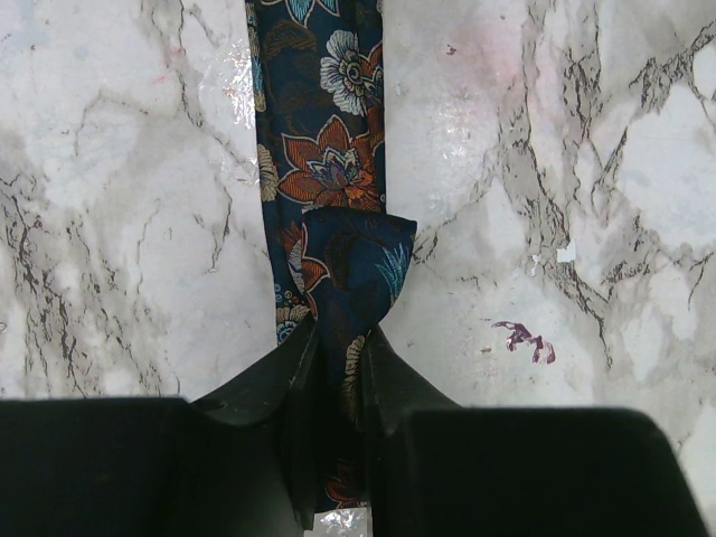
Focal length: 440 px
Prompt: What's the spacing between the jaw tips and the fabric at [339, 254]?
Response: 3.6 cm

